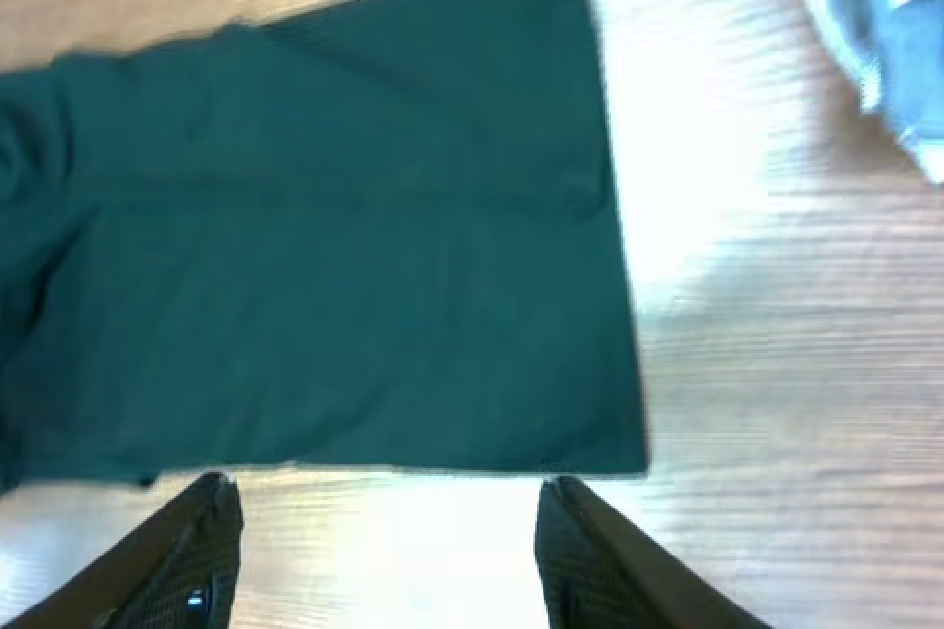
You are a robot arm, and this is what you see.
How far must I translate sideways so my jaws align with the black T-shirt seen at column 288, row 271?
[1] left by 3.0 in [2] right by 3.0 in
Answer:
[1] left by 3.0 in
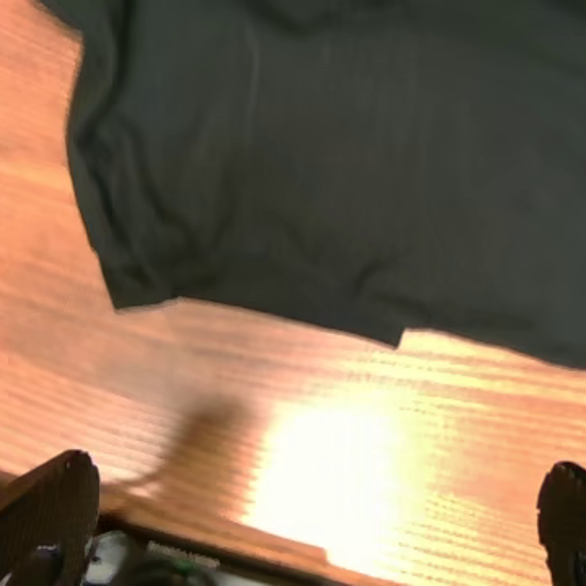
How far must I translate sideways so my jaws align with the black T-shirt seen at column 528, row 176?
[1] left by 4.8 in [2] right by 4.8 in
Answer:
[2] right by 4.8 in
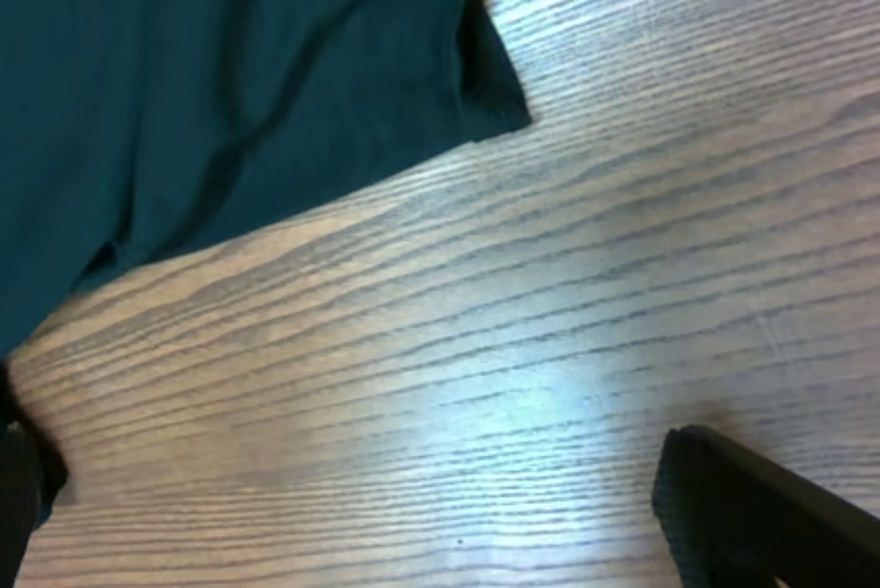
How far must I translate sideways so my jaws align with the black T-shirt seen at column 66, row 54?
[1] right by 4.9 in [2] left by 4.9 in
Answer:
[2] left by 4.9 in
